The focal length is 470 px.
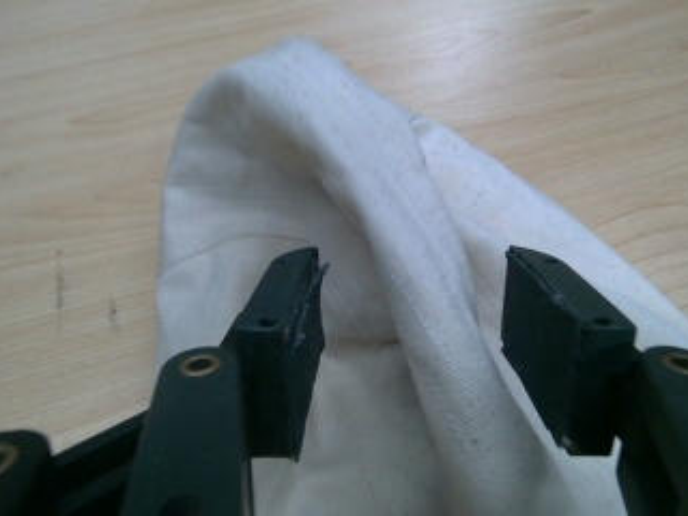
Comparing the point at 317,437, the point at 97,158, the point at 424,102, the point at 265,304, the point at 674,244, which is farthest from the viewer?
the point at 424,102

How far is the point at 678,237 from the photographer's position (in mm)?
214

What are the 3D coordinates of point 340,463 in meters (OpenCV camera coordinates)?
(-0.001, 0.074, 0.167)

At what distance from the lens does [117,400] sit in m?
0.179

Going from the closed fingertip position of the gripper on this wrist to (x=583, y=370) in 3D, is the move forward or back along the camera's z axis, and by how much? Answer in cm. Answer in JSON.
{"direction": "back", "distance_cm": 4.0}

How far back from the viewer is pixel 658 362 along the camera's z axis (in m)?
0.065

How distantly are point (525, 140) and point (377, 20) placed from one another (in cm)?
12.6

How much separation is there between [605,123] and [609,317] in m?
0.221

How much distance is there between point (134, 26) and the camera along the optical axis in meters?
0.287

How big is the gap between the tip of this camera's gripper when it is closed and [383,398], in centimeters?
7.7

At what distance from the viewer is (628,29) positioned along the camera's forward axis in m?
0.291

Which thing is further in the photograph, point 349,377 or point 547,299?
point 349,377

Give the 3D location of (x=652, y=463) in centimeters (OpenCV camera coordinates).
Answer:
(4.2, 2.8, 6.2)

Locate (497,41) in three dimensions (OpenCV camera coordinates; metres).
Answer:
(0.095, -0.134, 0.283)

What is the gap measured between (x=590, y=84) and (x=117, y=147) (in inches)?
10.41

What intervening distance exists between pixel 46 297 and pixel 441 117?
0.682ft

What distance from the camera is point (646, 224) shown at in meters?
0.218

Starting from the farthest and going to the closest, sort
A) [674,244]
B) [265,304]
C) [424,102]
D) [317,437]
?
[424,102] → [674,244] → [317,437] → [265,304]

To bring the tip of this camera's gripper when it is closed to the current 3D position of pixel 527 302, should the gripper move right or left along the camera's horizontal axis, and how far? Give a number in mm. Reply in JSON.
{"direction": "right", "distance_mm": 21}

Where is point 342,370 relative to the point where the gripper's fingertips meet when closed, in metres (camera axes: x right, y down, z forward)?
(-0.016, 0.037, 0.067)

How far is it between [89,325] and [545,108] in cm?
25.1

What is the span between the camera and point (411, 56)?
27.6cm

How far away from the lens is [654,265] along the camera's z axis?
0.207 meters

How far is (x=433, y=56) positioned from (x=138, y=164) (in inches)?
6.96

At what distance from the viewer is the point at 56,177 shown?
0.755 feet

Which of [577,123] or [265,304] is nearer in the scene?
[265,304]

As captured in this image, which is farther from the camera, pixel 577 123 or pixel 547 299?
pixel 577 123
